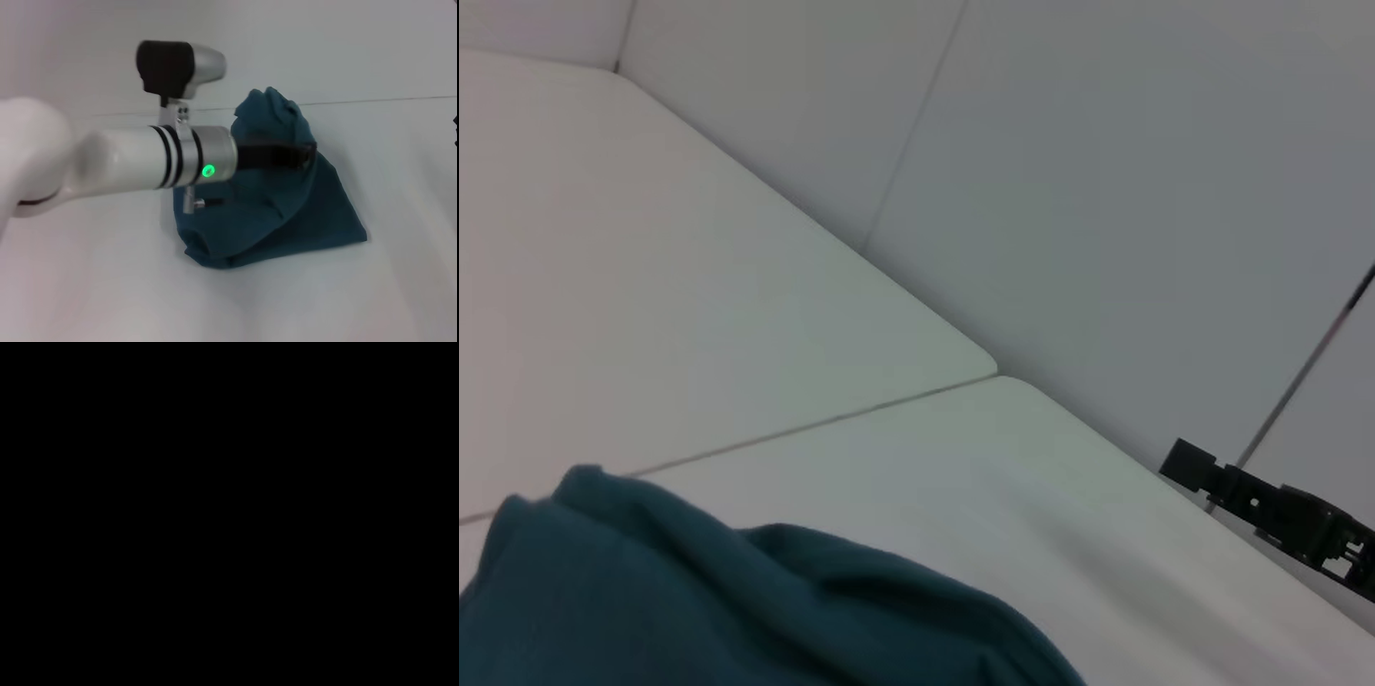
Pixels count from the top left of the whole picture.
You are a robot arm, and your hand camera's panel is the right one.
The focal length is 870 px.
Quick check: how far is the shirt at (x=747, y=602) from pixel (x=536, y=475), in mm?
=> about 122 mm
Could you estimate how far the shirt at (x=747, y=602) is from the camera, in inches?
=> about 13.8 in
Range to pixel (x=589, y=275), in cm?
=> about 56.8 cm
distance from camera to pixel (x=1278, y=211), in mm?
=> about 596 mm
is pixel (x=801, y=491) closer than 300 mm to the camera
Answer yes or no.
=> no
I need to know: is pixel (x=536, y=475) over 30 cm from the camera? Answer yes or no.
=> yes
